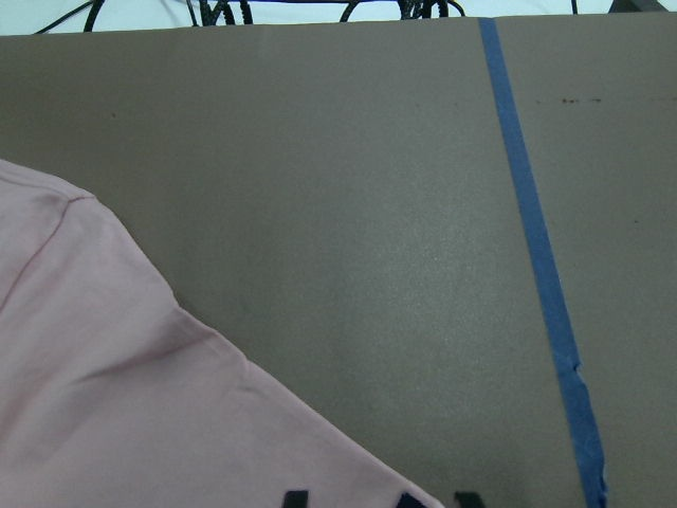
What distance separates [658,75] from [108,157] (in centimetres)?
30.7

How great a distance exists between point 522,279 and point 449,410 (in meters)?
0.066

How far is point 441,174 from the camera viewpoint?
242mm

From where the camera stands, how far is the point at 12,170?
0.827ft

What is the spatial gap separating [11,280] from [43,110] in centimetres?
11.4

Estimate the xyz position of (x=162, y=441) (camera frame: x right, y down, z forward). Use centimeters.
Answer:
(-6.5, 6.9, 17.8)

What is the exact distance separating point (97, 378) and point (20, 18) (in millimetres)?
509

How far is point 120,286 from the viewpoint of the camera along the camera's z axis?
0.212 metres

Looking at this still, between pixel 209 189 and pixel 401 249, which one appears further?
pixel 209 189

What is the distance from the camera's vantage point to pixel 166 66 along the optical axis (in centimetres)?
29.5

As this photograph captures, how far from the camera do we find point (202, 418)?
182 mm

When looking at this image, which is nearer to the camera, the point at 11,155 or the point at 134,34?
the point at 11,155

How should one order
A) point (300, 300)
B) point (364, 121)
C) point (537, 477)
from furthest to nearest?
point (364, 121), point (300, 300), point (537, 477)

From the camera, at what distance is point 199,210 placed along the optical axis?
23.5cm

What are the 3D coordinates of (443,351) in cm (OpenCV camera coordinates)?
(4.1, 3.9, 19.3)

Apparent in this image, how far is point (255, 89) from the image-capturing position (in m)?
0.281

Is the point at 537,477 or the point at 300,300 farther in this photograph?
the point at 300,300

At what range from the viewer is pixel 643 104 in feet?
0.866

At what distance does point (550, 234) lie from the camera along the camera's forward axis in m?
0.221

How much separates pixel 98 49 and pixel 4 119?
72 mm

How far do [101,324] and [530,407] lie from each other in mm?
173

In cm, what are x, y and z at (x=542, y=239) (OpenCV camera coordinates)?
(9.1, -0.6, 22.0)

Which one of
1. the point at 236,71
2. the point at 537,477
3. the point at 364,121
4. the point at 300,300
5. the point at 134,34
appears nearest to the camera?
the point at 537,477
